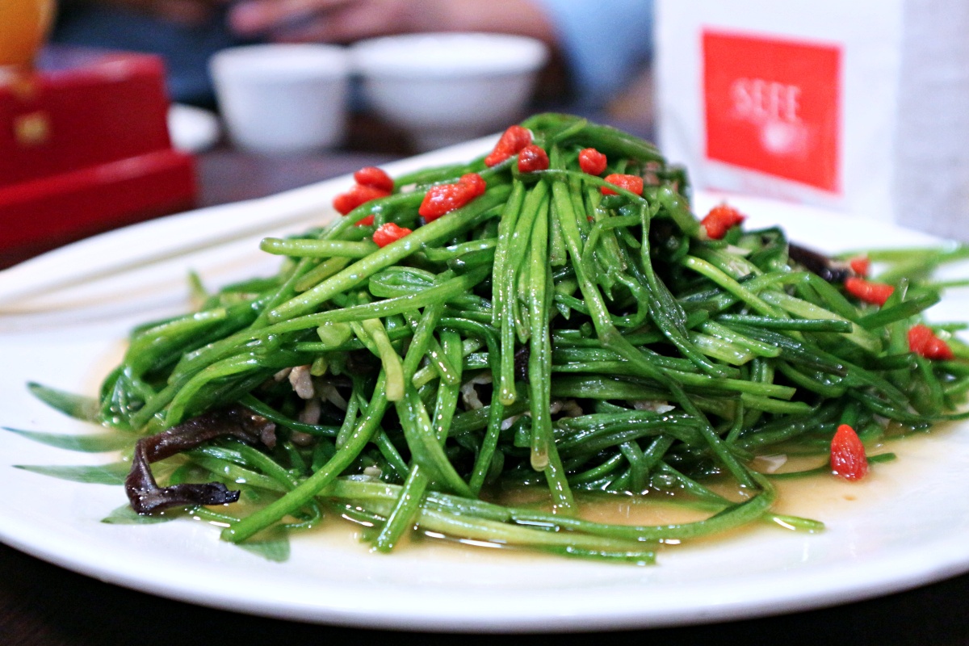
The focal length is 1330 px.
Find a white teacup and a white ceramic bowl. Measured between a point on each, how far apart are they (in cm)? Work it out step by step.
White teacup: at (283, 96), depth ~ 65.6 cm
White ceramic bowl: at (447, 81), depth ~ 68.2 cm
Offset in the image plane ~ 8.1 cm
Depth offset = 68.2 - 65.6 = 2.6 cm
Total distance = sqrt(offset in the image plane**2 + depth offset**2) = sqrt(8.1**2 + 2.6**2) = 8.5 cm
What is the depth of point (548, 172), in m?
0.382
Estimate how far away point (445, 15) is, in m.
0.862
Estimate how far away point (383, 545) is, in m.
0.347
